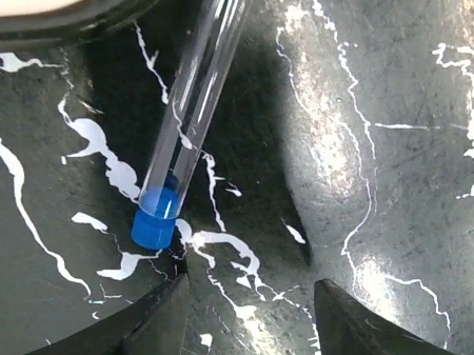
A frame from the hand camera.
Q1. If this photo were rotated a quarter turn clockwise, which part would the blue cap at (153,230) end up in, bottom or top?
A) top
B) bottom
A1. A

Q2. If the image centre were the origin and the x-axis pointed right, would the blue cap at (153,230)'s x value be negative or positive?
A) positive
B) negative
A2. B

